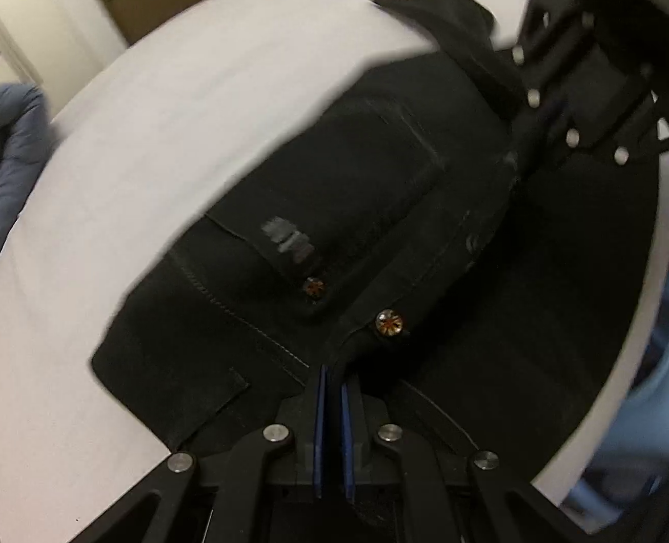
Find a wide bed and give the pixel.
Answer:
[136,151]

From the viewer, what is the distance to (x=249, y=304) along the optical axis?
16.2 cm

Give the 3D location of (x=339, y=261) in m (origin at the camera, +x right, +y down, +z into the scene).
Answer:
(0.002, -0.005, 0.165)

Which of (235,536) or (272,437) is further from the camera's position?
(272,437)

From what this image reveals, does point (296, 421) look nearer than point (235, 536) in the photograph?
No

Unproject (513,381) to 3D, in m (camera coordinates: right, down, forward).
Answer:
(0.097, 0.058, 0.145)

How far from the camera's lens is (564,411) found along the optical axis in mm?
132

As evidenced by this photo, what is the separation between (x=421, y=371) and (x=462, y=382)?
0.024m

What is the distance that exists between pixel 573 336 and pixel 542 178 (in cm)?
10.9

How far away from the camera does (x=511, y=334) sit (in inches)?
6.14

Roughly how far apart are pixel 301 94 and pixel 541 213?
27.8 cm

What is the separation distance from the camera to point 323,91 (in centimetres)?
31.5

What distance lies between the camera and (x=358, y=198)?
173 mm

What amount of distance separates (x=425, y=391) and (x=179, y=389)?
0.131 metres

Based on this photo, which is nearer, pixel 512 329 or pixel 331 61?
pixel 512 329

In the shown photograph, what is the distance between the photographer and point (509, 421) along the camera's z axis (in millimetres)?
136

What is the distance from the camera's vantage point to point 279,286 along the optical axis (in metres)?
0.164

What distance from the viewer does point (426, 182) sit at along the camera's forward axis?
175 mm
